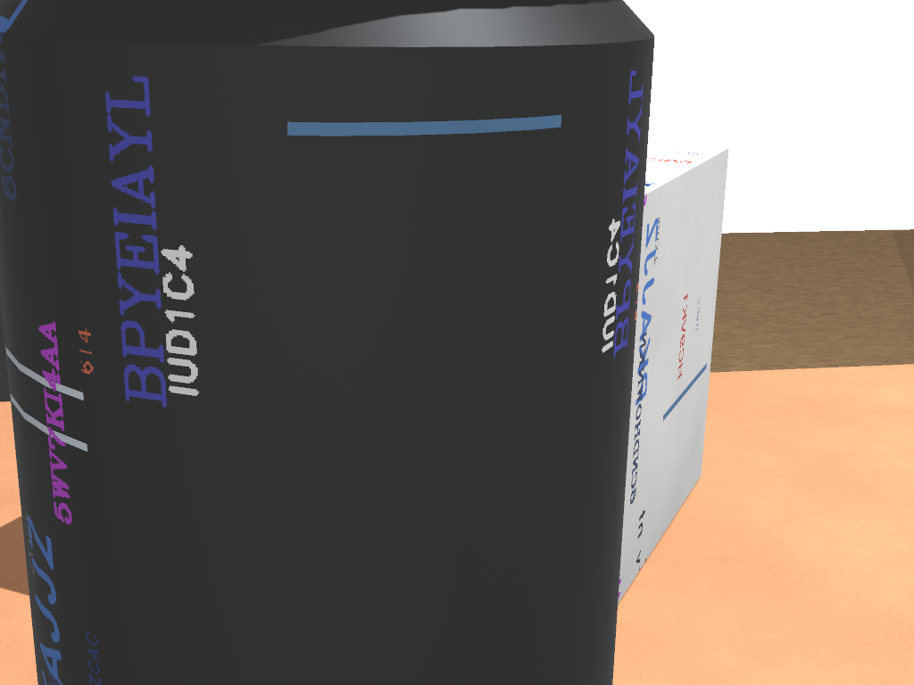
Along the camera's viewing axis, the surface at [120, 202] is 126 mm out.
Of the surface at [283, 30] and the surface at [544, 398], nearest the camera position is the surface at [283, 30].
The surface at [192, 271] sits 125 mm from the camera.
From where the picture was taken, the surface at [328, 596] is about 135 mm away.
The camera is separated from the surface at [555, 246] by 135 mm.
The estimated distance from the surface at [180, 338] to the surface at [555, 246] is 42 mm.
Taking depth into account, the surface at [120, 202] and the surface at [328, 596] are 49 mm apart.
The camera sees the surface at [180, 338] at a depth of 128 mm.
